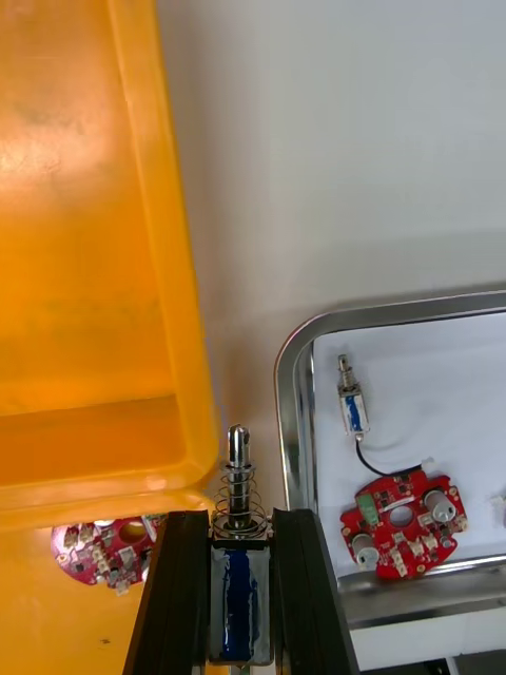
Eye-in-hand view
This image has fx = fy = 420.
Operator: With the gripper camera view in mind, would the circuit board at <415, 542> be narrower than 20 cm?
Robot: Yes.
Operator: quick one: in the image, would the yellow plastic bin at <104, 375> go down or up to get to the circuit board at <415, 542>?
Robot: down
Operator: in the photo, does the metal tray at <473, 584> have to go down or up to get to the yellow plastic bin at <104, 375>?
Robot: up
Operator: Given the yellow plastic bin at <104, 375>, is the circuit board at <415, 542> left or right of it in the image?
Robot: right
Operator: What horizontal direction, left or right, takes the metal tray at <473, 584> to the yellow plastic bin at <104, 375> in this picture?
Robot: left
